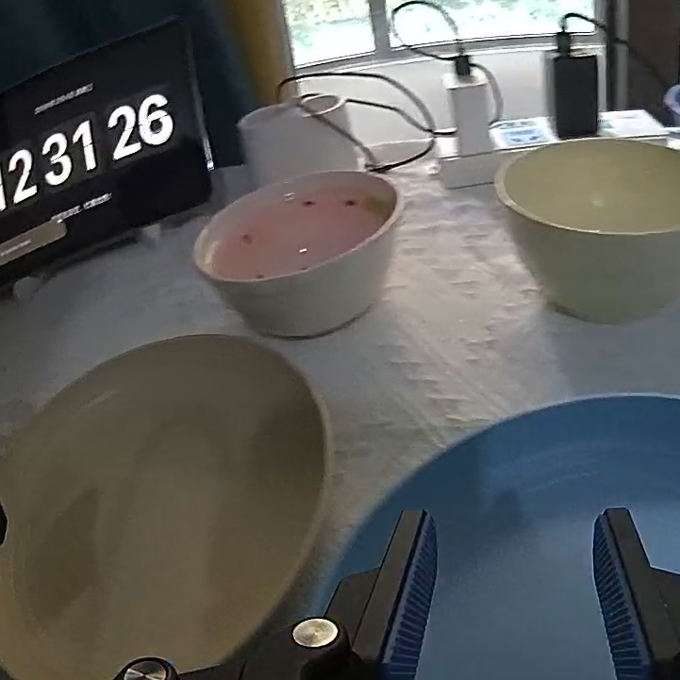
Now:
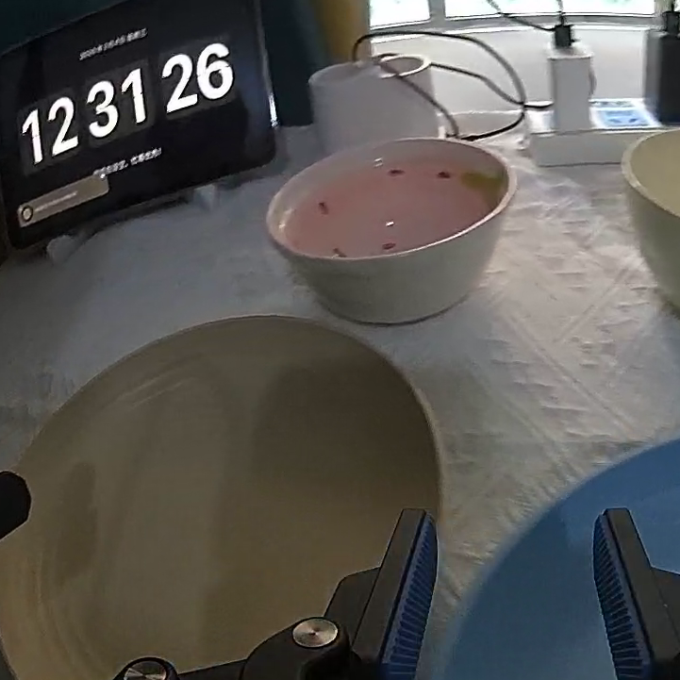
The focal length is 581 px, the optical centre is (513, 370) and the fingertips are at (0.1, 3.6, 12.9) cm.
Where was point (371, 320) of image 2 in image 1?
[286, 334]
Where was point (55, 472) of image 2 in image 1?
[28, 486]
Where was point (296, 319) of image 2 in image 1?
[219, 336]
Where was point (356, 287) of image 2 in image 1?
[266, 305]
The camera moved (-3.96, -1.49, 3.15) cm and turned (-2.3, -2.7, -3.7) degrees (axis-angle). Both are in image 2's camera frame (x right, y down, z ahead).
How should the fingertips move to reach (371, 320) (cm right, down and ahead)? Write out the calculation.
In image 1: (286, 334)
Lens distortion: too large to triangulate
Estimated depth ≈ 26.5 cm
Right of the camera ≈ -6.7 cm
Down from the camera ≈ -2.3 cm
From the fingertips = (right, down, depth) - fingertips = (-6.7, -2.3, 26.5) - (0.1, 3.6, 12.9) = (-6.8, -5.9, 13.6) cm
Between the fingers? no
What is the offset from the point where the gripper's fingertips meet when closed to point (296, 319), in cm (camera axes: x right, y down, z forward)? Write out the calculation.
In image 1: (219, 336)
Lens distortion: too large to triangulate
Estimated depth ≈ 23.9 cm
Right of the camera ≈ -9.4 cm
Down from the camera ≈ -2.2 cm
From the fingertips = (right, down, depth) - fingertips = (-9.4, -2.2, 23.9) - (0.1, 3.6, 12.9) = (-9.5, -5.8, 11.0) cm
Between the fingers? no
